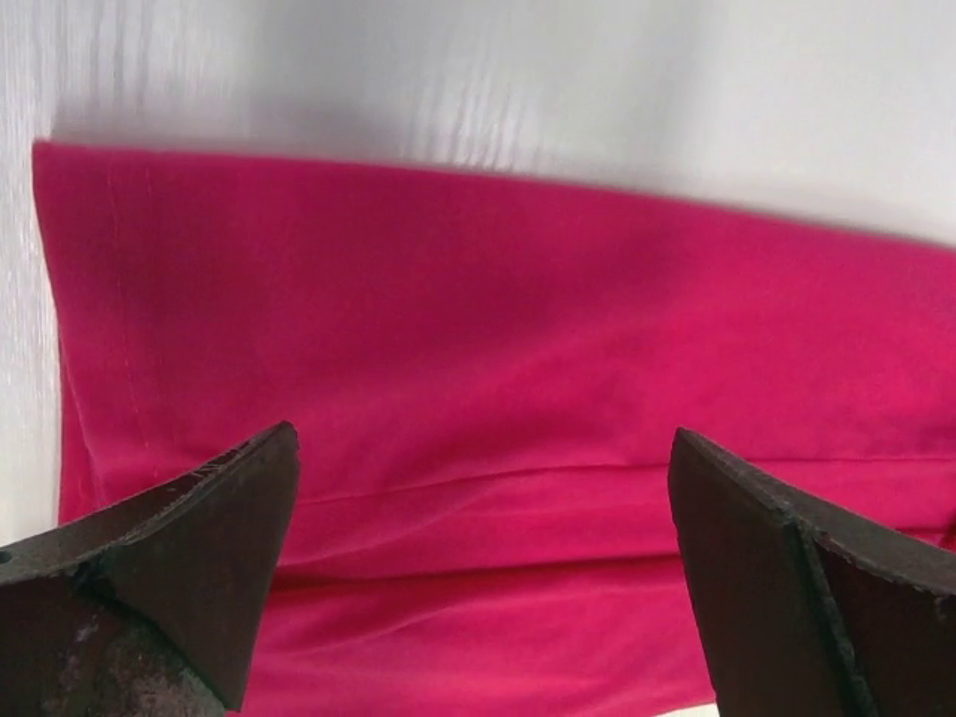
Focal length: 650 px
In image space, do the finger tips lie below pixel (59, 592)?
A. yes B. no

B

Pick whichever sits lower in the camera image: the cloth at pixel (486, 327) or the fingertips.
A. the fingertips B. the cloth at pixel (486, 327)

A

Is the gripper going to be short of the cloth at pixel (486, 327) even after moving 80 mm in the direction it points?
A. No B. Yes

A

